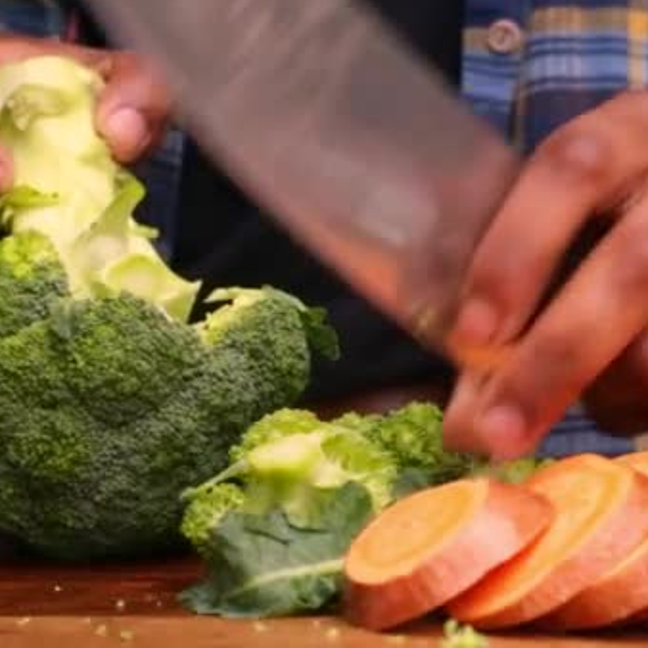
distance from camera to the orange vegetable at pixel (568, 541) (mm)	933
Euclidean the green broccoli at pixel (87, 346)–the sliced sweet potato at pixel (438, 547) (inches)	8.2
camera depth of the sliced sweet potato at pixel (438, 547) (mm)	927
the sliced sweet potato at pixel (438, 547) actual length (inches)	2.6
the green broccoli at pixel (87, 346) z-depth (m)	1.085
